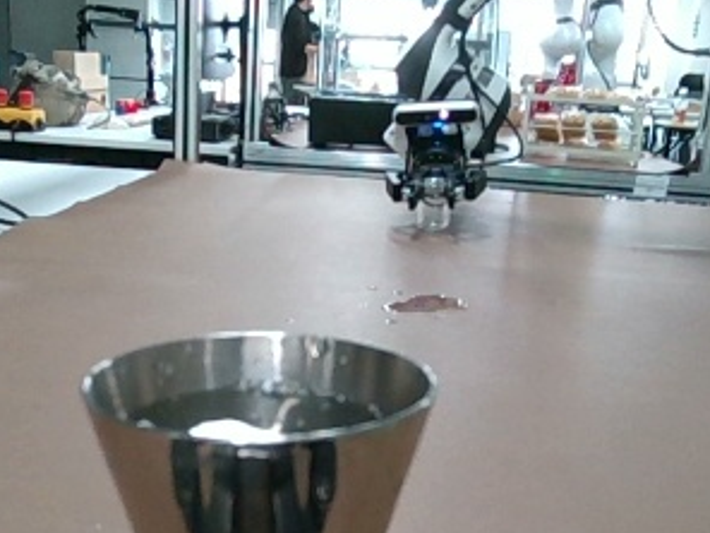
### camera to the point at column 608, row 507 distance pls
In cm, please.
Close to 47.7 cm.

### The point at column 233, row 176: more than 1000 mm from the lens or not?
yes

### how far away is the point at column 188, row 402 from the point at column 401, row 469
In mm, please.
Straight line: 40 mm.

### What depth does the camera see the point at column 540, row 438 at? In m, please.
That's 0.569 m.

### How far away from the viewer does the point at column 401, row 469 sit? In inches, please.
Roughly 4.6 in.

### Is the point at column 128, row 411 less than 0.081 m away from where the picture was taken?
no

